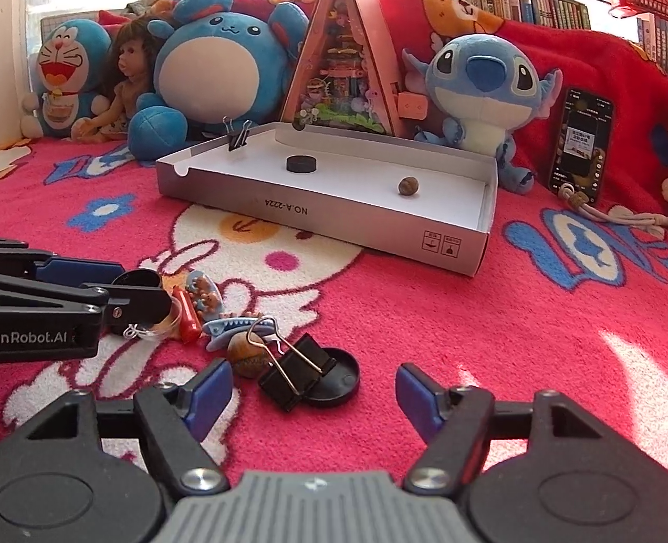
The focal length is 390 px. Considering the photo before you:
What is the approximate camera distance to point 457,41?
407 millimetres

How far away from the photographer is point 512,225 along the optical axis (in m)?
0.348

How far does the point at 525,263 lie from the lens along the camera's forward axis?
11.49 inches

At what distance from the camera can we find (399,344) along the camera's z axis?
212 mm

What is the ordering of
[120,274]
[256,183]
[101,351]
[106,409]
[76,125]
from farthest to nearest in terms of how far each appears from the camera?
[76,125]
[256,183]
[120,274]
[101,351]
[106,409]

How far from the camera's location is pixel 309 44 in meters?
0.453

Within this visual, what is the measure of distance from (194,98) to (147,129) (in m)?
0.093

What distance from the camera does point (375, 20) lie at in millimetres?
446

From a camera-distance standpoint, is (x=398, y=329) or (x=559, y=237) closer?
(x=398, y=329)

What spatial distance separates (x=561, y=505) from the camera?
0.145ft

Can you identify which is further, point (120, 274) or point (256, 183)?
point (256, 183)

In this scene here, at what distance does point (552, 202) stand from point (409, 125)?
21.2 centimetres

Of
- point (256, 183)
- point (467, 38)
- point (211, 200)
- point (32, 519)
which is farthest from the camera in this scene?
point (467, 38)

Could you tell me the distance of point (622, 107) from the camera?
410mm

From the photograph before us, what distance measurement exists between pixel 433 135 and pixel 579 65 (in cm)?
26.8

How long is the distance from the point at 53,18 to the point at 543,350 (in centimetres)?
99.6

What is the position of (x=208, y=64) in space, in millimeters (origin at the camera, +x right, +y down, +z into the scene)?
(-167, -280, 458)

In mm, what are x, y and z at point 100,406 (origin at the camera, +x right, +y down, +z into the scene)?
(-57, 34, 80)

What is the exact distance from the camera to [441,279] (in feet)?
0.877

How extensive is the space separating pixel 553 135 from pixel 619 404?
42.5 centimetres

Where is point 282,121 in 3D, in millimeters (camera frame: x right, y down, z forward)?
(-72, -213, 523)

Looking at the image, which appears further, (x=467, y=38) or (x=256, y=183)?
(x=467, y=38)

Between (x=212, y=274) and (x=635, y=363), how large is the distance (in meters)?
0.290
